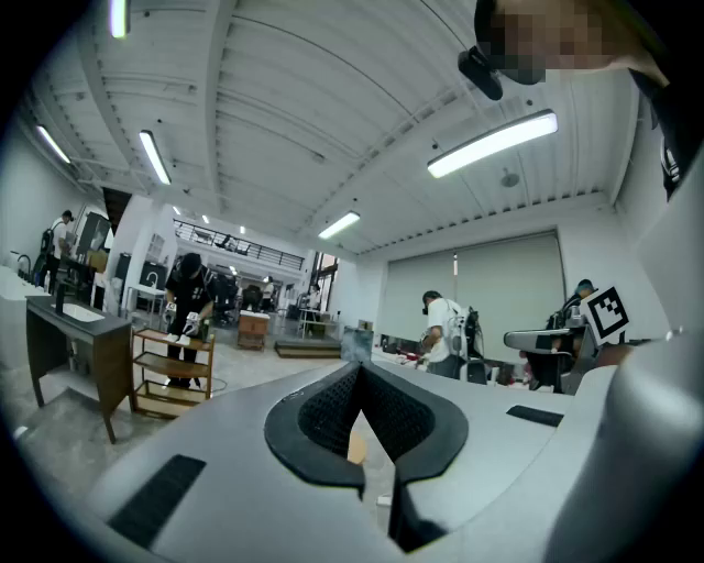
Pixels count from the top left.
Find the depth of the surface at (261, 166). (Unit: m)
The camera is 1.86 m from the surface at (261, 166).

Find the depth of the surface at (340, 166). (Unit: m)
The camera is 1.85 m from the surface at (340, 166).

Find the depth of the surface at (263, 210). (Unit: m)
The camera is 3.01 m from the surface at (263, 210).

Find the depth of the surface at (420, 213). (Unit: m)
The camera is 2.57 m from the surface at (420, 213).

Find the depth of the surface at (414, 342). (Unit: m)
The camera is 3.13 m from the surface at (414, 342).

Find the depth of the surface at (257, 230). (Unit: m)
The camera is 3.48 m from the surface at (257, 230).

